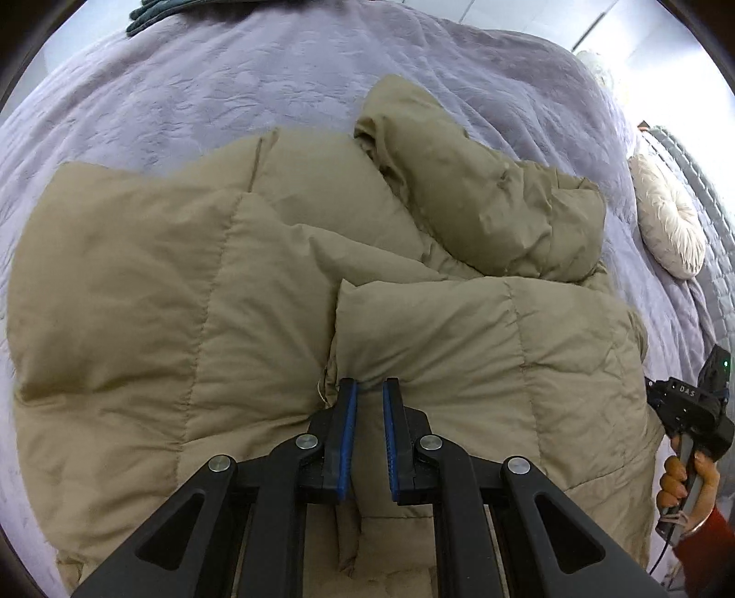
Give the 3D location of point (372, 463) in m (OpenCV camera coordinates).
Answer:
(0.002, 0.060, 0.102)

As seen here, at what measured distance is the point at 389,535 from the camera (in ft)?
0.272

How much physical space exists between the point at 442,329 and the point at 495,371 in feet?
0.106

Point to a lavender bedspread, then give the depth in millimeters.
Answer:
(239, 87), 180 millimeters

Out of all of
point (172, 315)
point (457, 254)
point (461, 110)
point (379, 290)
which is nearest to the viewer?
point (172, 315)

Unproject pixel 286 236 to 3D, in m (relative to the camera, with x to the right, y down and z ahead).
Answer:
(-0.031, -0.030, 0.107)

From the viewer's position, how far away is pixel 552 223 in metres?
0.165

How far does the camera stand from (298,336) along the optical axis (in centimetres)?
10.2

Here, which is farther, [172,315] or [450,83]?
[450,83]

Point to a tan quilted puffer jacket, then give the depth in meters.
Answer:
[257, 294], 0.095 meters

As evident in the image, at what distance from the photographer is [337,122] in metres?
0.204

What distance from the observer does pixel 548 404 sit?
0.115 meters

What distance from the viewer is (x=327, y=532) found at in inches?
3.40

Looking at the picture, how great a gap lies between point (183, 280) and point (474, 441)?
0.421ft

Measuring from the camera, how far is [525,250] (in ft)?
0.497

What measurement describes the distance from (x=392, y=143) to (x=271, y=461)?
0.157 m

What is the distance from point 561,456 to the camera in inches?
4.29

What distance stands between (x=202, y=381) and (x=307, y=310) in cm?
4.7

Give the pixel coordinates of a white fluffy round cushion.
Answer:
(670, 221)

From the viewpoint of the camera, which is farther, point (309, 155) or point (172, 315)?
point (309, 155)
